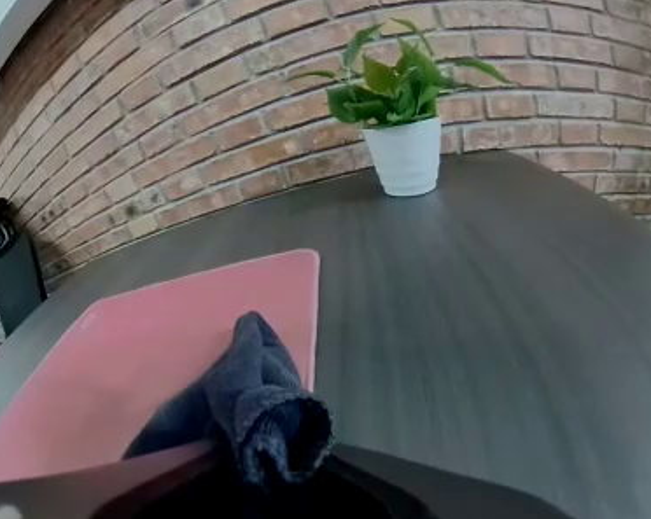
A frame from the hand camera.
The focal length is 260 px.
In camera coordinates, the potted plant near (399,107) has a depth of 324 millimetres.
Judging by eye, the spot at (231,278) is 286 millimetres from the camera.
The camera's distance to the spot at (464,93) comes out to 473 millimetres.
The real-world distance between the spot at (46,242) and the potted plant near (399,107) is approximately 1143 millimetres.
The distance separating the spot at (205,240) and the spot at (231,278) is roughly 195 millimetres.
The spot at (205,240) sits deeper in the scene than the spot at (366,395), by 305 millimetres.
